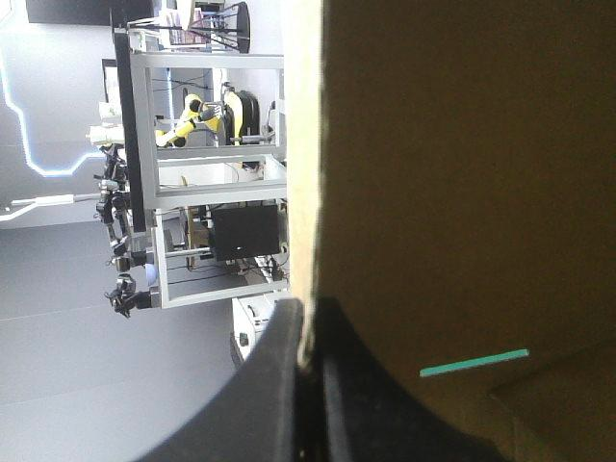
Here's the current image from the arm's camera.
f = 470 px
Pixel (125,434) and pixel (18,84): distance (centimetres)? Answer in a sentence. The distance of pixel (125,434) from pixel (18,84) is about 176 centimetres.
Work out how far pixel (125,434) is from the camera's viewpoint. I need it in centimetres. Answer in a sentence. Relative to the camera, pixel (125,434) sits at a depth of 127 centimetres.
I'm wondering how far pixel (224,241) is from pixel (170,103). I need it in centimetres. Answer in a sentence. The estimated distance from pixel (224,241) to pixel (170,103) is 114 centimetres.
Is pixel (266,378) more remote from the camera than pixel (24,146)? No
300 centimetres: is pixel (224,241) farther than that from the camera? No
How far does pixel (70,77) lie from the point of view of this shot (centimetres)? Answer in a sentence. Looking through the camera, pixel (70,77) is about 233 centimetres away.
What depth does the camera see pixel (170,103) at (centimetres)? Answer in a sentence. Measured from the camera, pixel (170,103) is 230 centimetres away.
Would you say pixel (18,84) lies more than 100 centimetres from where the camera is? Yes
